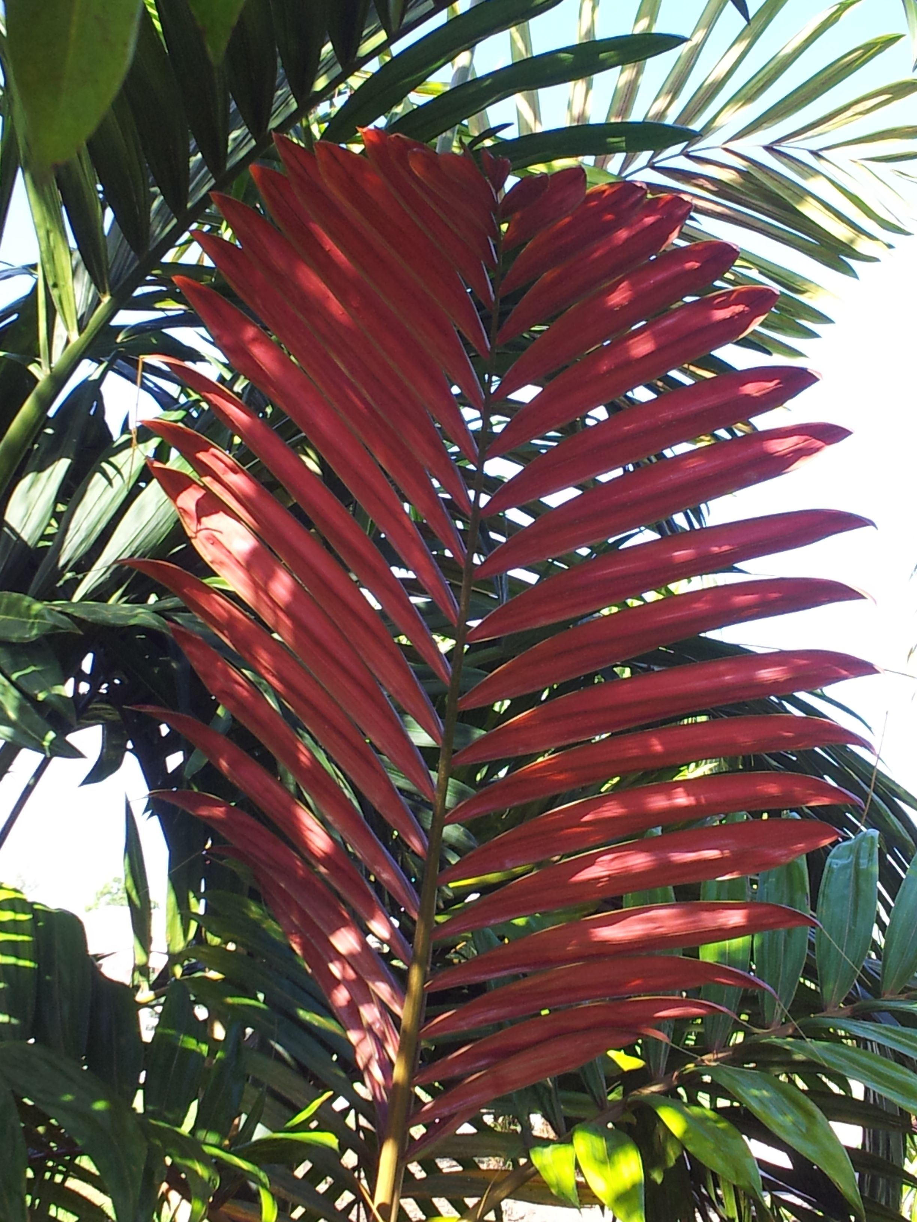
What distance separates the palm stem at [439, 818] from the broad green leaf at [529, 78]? Approximately 2.7 ft.
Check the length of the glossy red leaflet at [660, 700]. 1.2 ft, roughly.
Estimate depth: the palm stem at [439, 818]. Approximately 4.2 ft.
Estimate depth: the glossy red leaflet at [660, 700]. About 3.8 ft from the camera.
